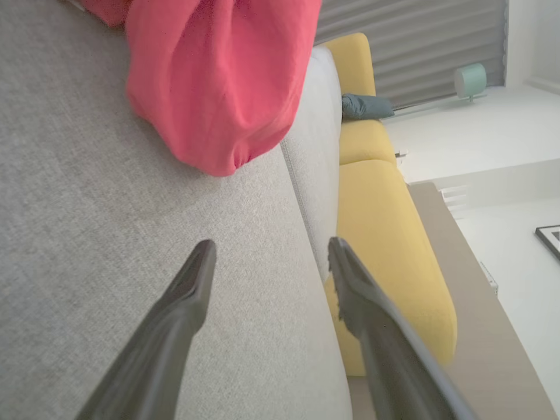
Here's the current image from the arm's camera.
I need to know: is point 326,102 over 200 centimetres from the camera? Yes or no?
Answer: No.
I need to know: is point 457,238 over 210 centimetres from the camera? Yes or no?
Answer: No.
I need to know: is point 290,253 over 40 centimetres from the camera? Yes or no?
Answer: No.
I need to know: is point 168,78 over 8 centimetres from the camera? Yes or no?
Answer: Yes.
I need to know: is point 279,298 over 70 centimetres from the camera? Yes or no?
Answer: No.
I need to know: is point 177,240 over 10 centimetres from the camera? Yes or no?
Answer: Yes.
